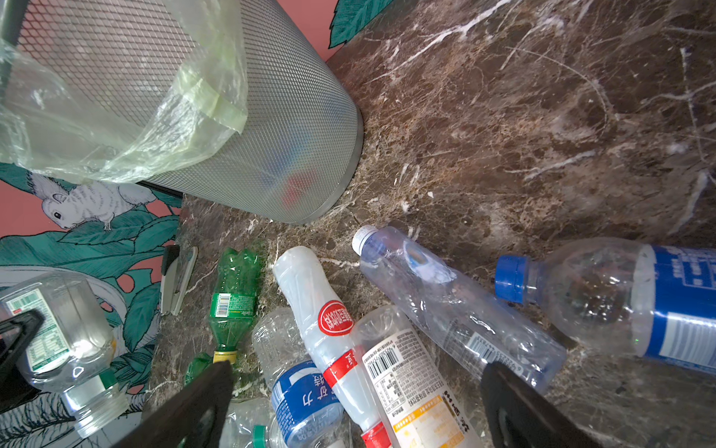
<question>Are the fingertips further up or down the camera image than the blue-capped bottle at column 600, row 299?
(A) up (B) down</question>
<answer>B</answer>
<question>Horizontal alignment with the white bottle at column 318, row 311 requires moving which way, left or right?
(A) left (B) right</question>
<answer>A</answer>
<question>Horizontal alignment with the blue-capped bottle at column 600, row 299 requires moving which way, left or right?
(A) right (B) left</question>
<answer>A</answer>
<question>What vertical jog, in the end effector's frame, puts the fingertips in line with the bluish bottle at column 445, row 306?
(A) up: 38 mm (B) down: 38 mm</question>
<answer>B</answer>
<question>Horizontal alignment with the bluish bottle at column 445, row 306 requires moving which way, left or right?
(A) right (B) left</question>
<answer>A</answer>
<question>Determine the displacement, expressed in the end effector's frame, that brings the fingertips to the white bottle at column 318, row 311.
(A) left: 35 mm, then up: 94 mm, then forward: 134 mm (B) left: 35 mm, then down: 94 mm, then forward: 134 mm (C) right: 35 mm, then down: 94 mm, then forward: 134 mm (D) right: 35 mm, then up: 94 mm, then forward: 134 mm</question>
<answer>B</answer>
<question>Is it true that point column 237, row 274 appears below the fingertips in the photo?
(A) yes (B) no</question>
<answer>B</answer>
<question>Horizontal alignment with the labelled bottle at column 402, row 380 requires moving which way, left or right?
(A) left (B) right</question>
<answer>B</answer>
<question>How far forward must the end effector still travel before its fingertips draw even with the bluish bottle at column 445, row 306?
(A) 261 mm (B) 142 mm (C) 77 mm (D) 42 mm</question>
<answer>C</answer>
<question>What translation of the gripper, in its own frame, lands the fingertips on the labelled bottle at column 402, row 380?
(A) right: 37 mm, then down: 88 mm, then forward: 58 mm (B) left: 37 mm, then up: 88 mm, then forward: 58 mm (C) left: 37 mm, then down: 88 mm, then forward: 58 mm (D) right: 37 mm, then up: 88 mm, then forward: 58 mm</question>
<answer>A</answer>
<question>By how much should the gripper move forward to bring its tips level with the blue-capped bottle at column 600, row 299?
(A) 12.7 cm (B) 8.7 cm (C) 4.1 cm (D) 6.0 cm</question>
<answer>C</answer>
